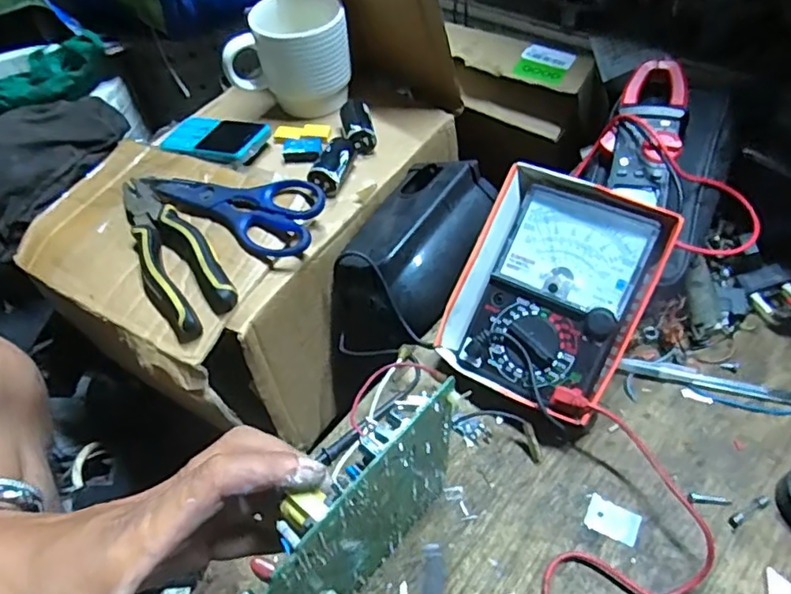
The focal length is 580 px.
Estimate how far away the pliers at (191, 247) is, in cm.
49.8
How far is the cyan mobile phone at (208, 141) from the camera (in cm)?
59.5
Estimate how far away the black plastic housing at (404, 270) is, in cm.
52.5
